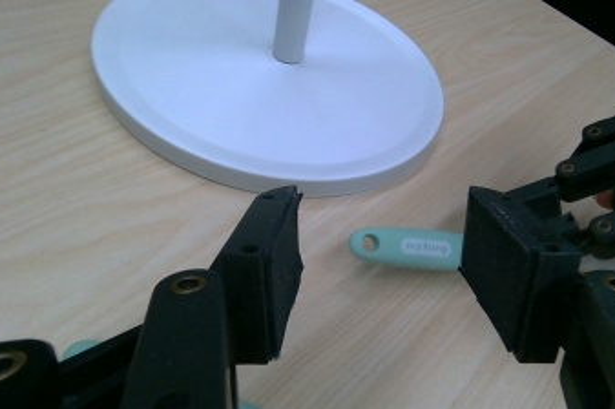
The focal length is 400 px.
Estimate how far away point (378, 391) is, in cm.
15.1
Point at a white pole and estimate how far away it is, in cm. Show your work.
Location: (296, 22)
Edge pixels: (277, 29), (306, 32)
Apparent span = √((306 - 277)² + (32 - 29)²) = 29 px
Physical span ≈ 1.7 cm
Distance from the camera = focal length × physical span / apparent span = 400 × 1.7 / 29 = 23.4 cm
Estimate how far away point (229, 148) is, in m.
0.188
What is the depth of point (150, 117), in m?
0.187
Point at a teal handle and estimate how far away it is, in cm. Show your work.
Location: (398, 247)
Edge pixels: (403, 265), (406, 229)
Apparent span = √((406 - 403)² + (265 - 229)²) = 36 px
Physical span ≈ 1.6 cm
Distance from the camera = focal length × physical span / apparent span = 400 × 1.6 / 36 = 17.8 cm
